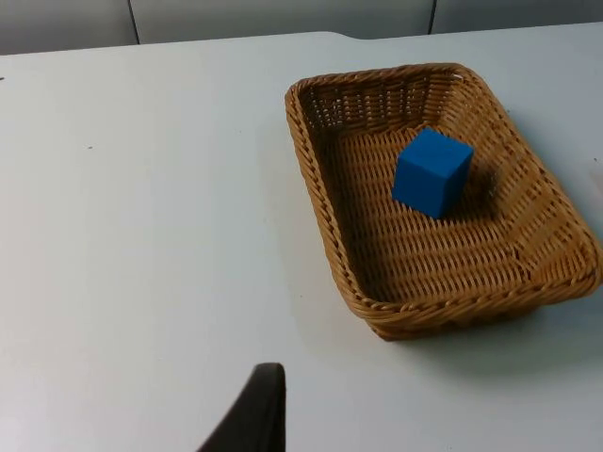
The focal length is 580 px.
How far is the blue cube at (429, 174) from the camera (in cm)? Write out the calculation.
Real size ≈ 7.0 cm
Endpoints: (415, 209), (446, 136)
Size in the image = √((446 - 415)² + (209 - 136)²) = 79 px
Depth = focal length · real size / size in the image = 580 · 7.0 / 79 = 51.4 cm
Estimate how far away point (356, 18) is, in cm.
80.1
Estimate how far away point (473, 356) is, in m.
0.446
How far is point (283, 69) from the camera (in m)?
0.711
